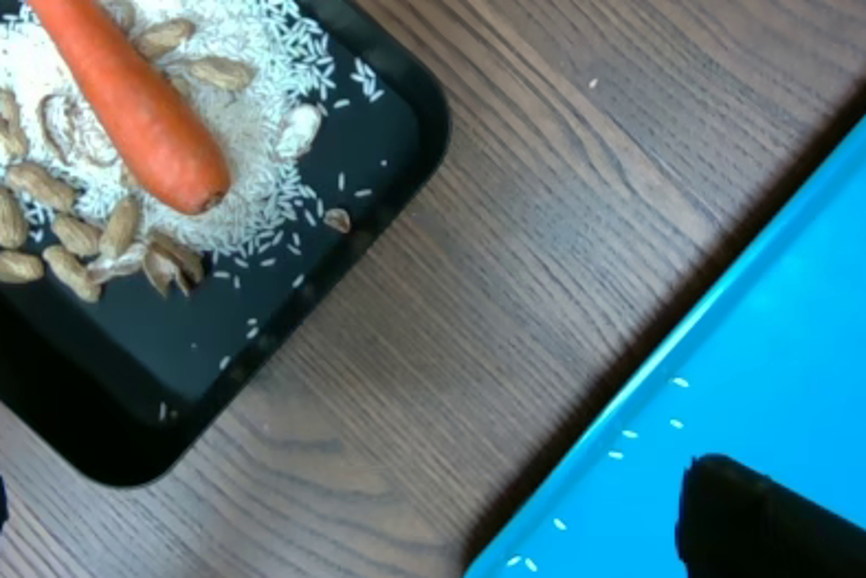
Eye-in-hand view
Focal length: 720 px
jaw tip to the carrot at (x=172, y=154) distance - 164 mm.
